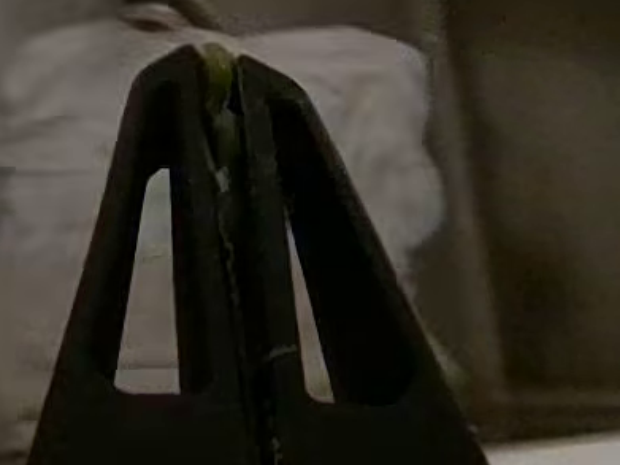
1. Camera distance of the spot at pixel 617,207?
Roughly 64.5cm.
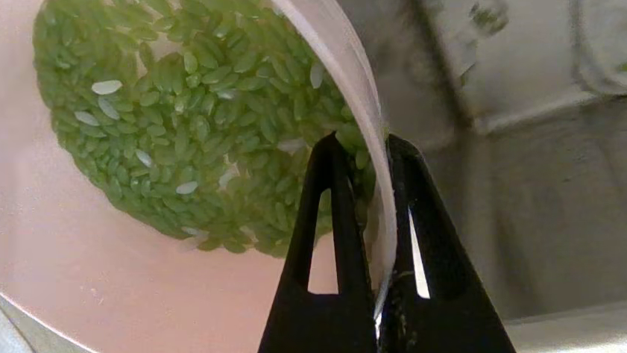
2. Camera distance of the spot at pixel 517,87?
Roughly 34.7cm.
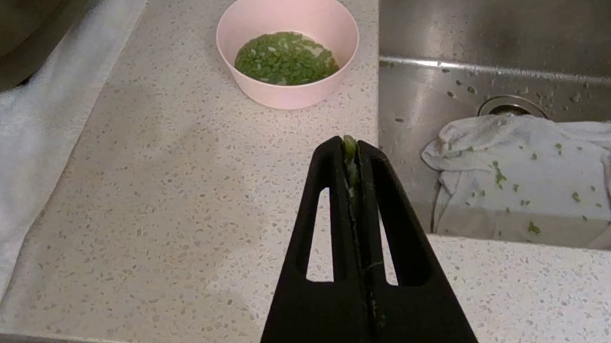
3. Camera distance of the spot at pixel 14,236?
Roughly 30.1cm.
